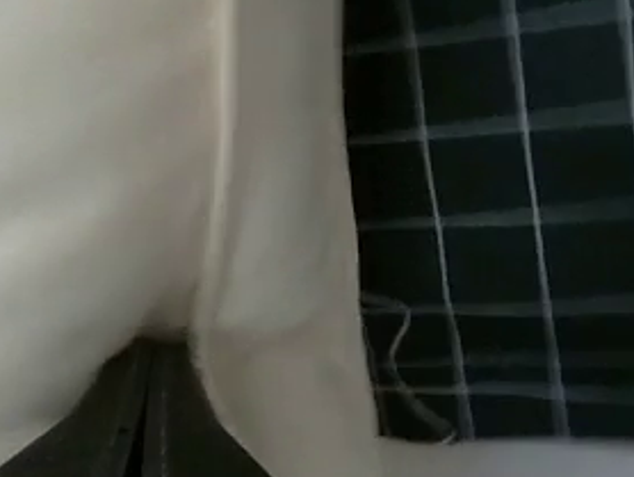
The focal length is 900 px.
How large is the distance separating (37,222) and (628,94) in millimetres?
98

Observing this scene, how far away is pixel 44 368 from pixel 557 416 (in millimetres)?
95

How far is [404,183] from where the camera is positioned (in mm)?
169

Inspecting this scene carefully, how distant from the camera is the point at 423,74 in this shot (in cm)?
16.2

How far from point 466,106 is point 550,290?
3.6 cm

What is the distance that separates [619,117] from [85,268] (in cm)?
9.1

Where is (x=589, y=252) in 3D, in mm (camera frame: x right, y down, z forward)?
(46, 2, 163)

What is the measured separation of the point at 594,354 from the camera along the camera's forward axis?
0.550 feet

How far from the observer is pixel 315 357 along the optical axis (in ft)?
0.53

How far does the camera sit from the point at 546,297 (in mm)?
167

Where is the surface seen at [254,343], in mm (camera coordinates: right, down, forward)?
(-11, 18, 151)

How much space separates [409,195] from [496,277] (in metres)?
0.02

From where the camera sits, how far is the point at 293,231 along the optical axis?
0.15m

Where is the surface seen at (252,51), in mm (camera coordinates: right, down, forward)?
(-11, -30, 142)

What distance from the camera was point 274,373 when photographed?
0.15 m

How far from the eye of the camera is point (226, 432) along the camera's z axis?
0.10 m

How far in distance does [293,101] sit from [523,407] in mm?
73

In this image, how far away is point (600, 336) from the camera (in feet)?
0.55
